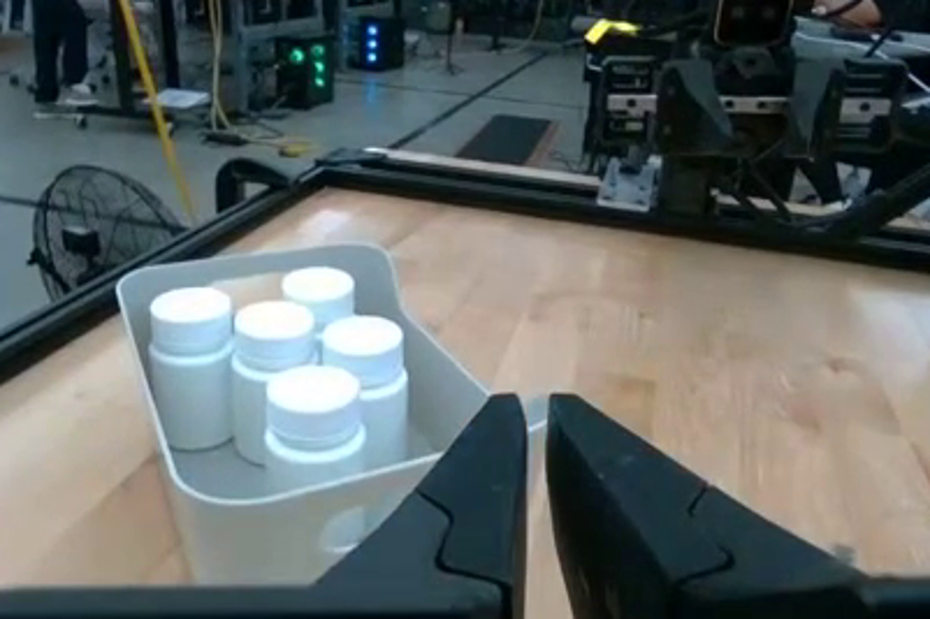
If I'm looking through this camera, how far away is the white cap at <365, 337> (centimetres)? The white cap at <365, 337> sits about 33.9cm away.
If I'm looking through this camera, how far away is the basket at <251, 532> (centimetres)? The basket at <251, 532> sits about 22.5cm away.
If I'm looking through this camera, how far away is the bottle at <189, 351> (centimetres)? The bottle at <189, 351> sits about 34.4cm away.
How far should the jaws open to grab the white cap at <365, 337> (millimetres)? It measures about 35mm.
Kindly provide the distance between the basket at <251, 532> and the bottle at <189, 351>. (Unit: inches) Somewhere around 5.5in.
